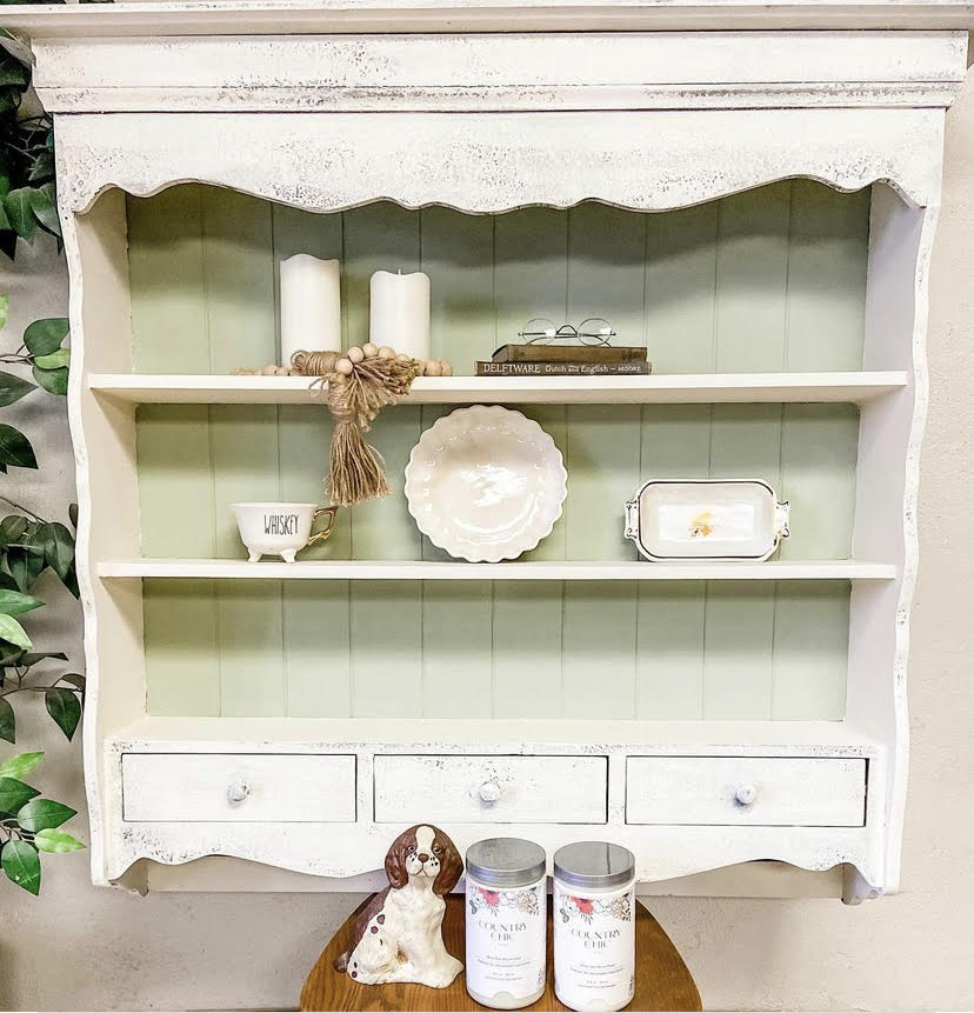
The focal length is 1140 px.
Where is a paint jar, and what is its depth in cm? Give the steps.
Position in the image: (506, 922)
Endpoints: (506, 838), (506, 1008)
Apparent size = 1008 - 838 = 170 px
Actual size ≈ 18.3 cm
Distance = focal length × actual size / apparent size = 1140 × 18.3 / 170 = 122.7 cm
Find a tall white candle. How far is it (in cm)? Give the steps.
Position in the image: (309, 305)
Endpoints: (308, 351), (311, 255)
Apparent size = √((311 - 308)² + (351 - 255)²) = 96 px
Actual size ≈ 11.5 cm
Distance = focal length × actual size / apparent size = 1140 × 11.5 / 96 = 136.6 cm
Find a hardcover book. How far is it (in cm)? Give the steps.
Position in the image: (564, 367)
Endpoints: (477, 370), (651, 367)
Apparent size = √((651 - 477)² + (370 - 367)²) = 174 px
Actual size ≈ 20.2 cm
Distance = focal length × actual size / apparent size = 1140 × 20.2 / 174 = 132.3 cm
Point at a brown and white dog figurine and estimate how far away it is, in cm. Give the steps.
Position in the image: (408, 915)
Endpoints: (384, 984), (437, 827)
Apparent size = √((437 - 384)² + (984 - 827)²) = 166 px
Actual size ≈ 18.3 cm
Distance = focal length × actual size / apparent size = 1140 × 18.3 / 166 = 125.7 cm
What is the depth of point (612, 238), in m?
1.43
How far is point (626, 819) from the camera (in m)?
1.35
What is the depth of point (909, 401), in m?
1.29
